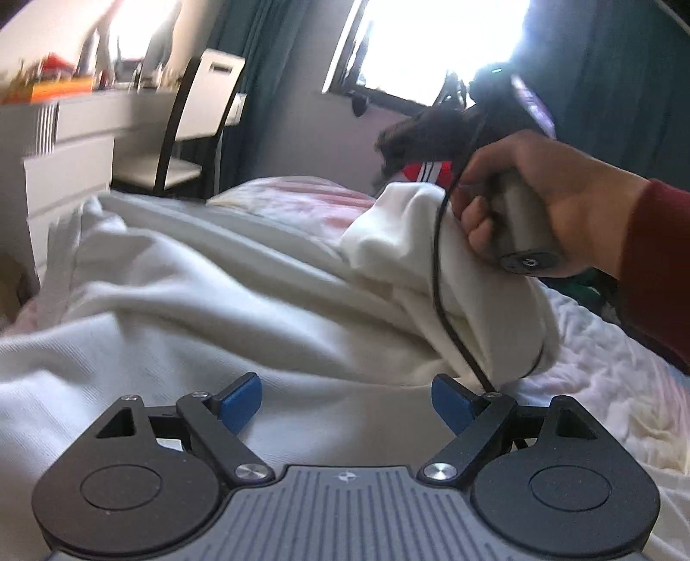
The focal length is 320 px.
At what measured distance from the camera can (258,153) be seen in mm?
1749

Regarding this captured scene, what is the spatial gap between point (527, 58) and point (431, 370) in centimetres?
161.2

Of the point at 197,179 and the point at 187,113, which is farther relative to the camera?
the point at 197,179

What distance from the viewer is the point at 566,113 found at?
1.051 metres

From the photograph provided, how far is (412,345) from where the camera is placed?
252 mm

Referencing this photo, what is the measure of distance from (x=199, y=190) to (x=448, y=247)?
60.34 inches

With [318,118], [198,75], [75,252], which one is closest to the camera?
[75,252]

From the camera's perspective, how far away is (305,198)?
1.653 ft

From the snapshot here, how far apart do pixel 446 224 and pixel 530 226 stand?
0.064 meters

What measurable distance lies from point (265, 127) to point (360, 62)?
68.7cm

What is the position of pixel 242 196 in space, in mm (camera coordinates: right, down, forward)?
(-170, -169, 474)

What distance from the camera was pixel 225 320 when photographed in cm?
17.8

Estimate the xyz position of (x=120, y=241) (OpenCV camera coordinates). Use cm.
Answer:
(-18.0, -4.7, 20.3)

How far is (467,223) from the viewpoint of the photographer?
0.690 ft

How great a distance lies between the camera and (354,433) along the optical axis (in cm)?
16.3

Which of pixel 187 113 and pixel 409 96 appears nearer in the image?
pixel 187 113

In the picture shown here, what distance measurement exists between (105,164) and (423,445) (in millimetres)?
1199

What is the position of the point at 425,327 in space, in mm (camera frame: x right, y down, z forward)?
(61, 20, 248)

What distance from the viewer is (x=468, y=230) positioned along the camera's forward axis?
21.2 centimetres

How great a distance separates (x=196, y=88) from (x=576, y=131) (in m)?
1.650

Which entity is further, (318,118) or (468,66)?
(318,118)

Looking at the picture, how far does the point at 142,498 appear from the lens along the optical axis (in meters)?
0.044

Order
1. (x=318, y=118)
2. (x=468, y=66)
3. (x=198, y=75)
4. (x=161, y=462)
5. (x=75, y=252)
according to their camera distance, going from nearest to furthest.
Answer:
(x=161, y=462), (x=75, y=252), (x=198, y=75), (x=468, y=66), (x=318, y=118)
